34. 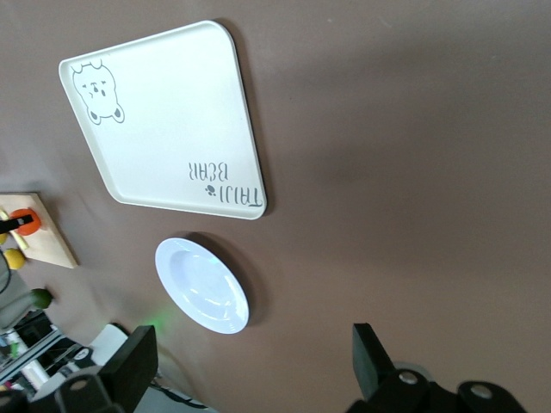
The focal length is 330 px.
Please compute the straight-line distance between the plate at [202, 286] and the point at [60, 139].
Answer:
about 43.0 centimetres
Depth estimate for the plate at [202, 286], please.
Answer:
about 65.8 centimetres
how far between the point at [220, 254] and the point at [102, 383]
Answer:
about 49.1 centimetres
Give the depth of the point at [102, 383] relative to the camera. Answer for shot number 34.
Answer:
about 10.8 centimetres
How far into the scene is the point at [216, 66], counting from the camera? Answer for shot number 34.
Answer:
about 41.4 centimetres
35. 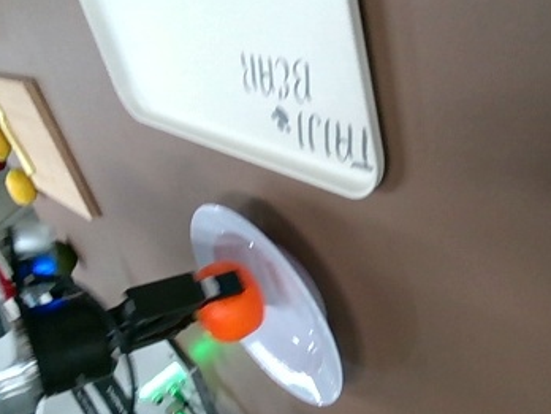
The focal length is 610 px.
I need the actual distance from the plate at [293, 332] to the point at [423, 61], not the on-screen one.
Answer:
about 35.4 centimetres
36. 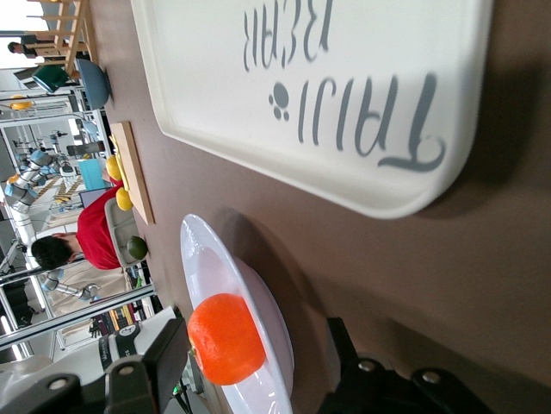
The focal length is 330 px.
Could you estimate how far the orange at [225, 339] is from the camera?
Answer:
about 24.8 centimetres
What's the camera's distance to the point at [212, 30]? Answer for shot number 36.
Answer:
about 22.2 centimetres
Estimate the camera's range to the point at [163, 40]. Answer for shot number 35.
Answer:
about 54.0 centimetres
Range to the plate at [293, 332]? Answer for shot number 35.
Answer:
about 60.3 centimetres
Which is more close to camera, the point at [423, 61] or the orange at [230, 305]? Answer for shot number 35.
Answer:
the point at [423, 61]
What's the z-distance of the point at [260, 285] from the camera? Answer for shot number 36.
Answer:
about 24.8 centimetres
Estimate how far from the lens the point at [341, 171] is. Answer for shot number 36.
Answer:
about 14.4 centimetres
